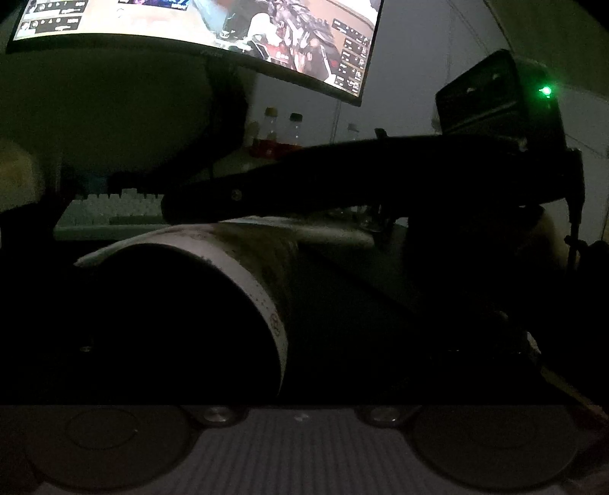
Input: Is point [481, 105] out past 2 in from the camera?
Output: yes
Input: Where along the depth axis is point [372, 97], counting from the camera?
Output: 29.0 in
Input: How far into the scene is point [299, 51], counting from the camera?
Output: 14.3 in
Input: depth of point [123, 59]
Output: 15.0 in
